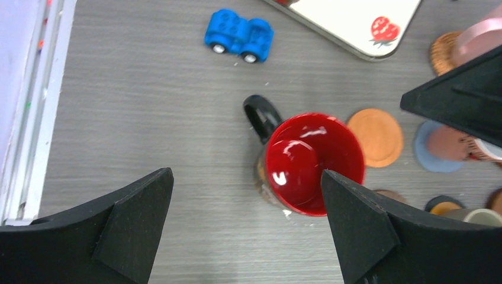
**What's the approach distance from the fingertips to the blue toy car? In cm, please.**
approx. 25.9 cm

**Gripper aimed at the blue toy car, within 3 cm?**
nope

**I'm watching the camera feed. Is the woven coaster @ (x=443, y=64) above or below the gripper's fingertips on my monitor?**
above

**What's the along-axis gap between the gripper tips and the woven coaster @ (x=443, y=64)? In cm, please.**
approx. 28.0 cm

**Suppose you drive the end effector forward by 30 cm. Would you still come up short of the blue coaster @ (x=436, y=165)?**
nope

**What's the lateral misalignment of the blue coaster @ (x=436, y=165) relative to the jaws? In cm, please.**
right by 28.4 cm

